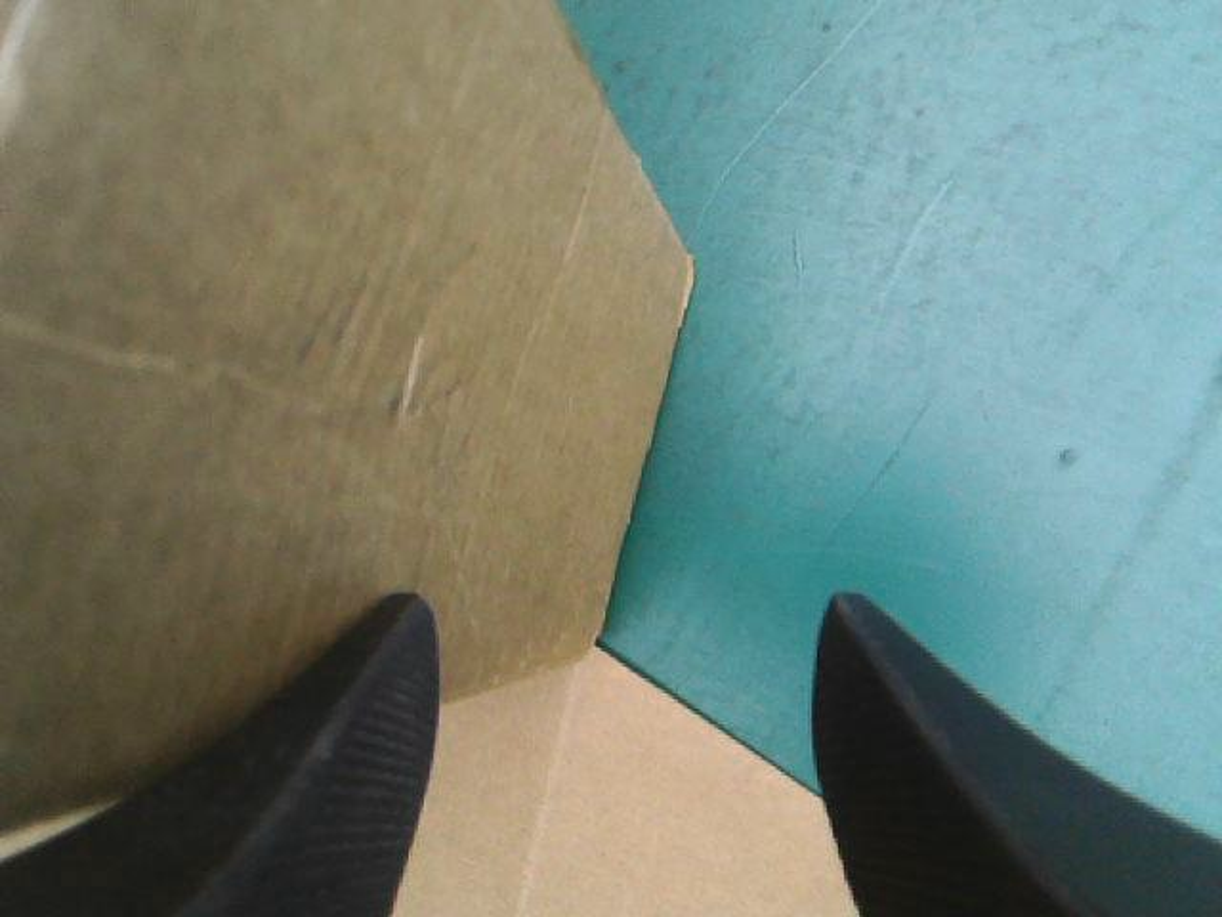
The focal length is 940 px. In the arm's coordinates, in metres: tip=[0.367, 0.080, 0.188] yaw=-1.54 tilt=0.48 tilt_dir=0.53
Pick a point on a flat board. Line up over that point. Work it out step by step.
Flat board: pixel (631, 824)
Spot straight below the gripper: (722, 570)
Gap right in the picture ≈ -0.022 m
Gap up in the picture ≈ -0.063 m
Picture right, in the arm's axes = (cos(yaw), sin(yaw)) = (cos(-1.54), sin(-1.54)) = (0.031, -1.000)
Picture up, in the arm's axes = (-sin(yaw), cos(yaw)) = (1.000, 0.031)
Move = gap right × picture right + gap up × picture up = -0.022 × (0.031, -1.000) + (-0.063) × (1.000, 0.031) = (-0.064, 0.020) m
Goal = tip + move = (0.367, 0.080) + (-0.064, 0.020) = (0.303, 0.100) m
Distance to move = √((-0.064)² + 0.020²) = 0.067 m
Lined up to begin with (within 0.02 m)? 0.067 ≥ 0.02, so no
